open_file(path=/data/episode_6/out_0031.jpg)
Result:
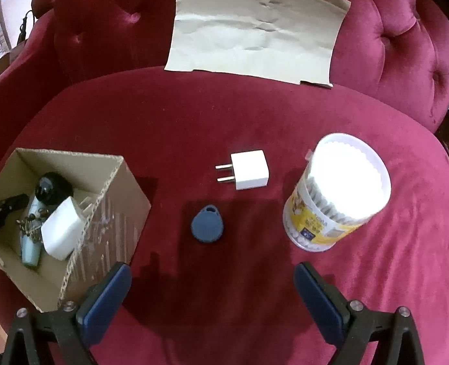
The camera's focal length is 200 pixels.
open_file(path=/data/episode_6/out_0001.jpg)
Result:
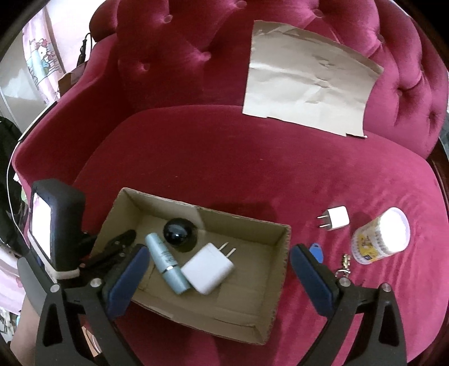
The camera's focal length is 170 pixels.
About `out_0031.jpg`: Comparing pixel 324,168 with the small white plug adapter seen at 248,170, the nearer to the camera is pixel 324,168.
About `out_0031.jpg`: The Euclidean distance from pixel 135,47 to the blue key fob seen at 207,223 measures 431 mm.
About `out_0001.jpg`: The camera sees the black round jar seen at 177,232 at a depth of 196 mm.
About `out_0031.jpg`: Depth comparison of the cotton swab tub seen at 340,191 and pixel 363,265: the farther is pixel 363,265.
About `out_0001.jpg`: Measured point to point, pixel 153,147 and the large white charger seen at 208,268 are 275 mm apart.
